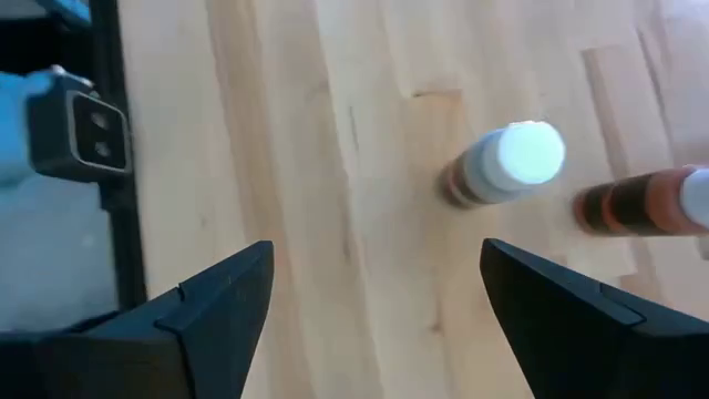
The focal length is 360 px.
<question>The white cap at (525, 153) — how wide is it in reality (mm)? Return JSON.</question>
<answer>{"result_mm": 31}</answer>
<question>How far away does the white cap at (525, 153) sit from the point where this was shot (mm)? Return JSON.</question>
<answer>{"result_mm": 142}</answer>
